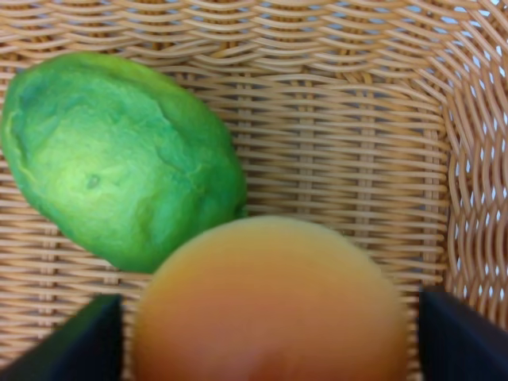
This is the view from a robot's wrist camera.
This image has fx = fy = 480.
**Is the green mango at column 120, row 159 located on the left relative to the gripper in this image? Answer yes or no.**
Yes

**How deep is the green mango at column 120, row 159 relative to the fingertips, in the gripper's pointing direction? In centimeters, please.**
2.6 centimeters

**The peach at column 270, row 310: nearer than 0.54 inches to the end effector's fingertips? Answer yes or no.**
No

